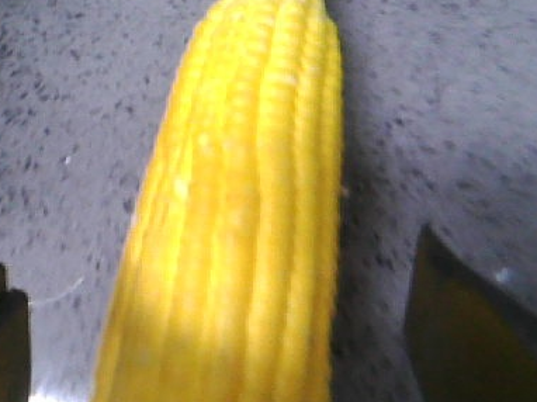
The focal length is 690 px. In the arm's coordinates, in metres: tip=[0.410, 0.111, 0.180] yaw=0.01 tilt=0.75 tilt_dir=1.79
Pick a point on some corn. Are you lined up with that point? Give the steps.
Corn: at (241, 219)
Spot straight below the gripper: (239, 320)
Error right in the image ≈ 0.001 m
Error up in the image ≈ 0.021 m
Image right, in the arm's axes = (cos(yaw), sin(yaw)) = (cos(0.01), sin(0.01)) = (1.000, 0.010)
Image up, in the arm's axes = (-sin(yaw), cos(yaw)) = (-0.010, 1.000)
Move = error right · image right + error up · image up = 0.001 · (1.000, 0.010) + 0.021 · (-0.010, 1.000) = (0.001, 0.021) m
New position = tip + move = (0.410, 0.111) + (0.001, 0.021) = (0.411, 0.132) m
Distance to move = √(0.001² + 0.021²) = 0.021 m
Lined up (within 0.02 m)? 0.021 ≥ 0.02, so no
